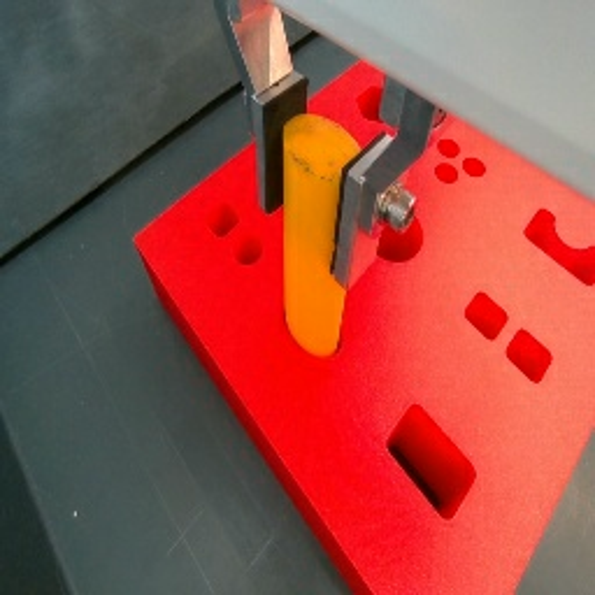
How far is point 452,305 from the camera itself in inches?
7.67

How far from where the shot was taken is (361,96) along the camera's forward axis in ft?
0.901

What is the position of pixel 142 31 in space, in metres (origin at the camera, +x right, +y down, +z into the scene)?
(-0.126, -0.172, 0.308)

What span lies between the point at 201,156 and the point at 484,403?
263 millimetres

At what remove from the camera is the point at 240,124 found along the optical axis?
33.9 cm

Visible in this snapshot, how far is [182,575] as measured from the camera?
186 millimetres

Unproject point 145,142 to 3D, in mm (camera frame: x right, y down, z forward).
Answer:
(-127, -103, 316)

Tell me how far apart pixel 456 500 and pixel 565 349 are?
8.3cm

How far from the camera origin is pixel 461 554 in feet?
0.477

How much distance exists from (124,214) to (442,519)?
27.3 cm

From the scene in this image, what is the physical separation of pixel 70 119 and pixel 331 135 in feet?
0.830

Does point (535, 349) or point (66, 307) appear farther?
point (66, 307)

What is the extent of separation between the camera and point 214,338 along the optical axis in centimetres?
19.0

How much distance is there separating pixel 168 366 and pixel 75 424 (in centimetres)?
6.0

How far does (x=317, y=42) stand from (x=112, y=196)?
246 millimetres

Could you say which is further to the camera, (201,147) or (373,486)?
(201,147)

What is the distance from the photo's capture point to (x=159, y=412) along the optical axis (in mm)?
223

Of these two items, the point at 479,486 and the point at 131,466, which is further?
the point at 131,466

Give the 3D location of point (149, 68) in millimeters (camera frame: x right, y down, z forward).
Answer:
(-122, -151, 313)

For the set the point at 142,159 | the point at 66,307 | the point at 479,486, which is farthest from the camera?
the point at 142,159

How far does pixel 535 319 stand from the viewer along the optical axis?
19.0cm

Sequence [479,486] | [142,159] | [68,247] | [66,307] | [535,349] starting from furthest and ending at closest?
[142,159]
[68,247]
[66,307]
[535,349]
[479,486]

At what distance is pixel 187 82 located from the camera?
329 millimetres
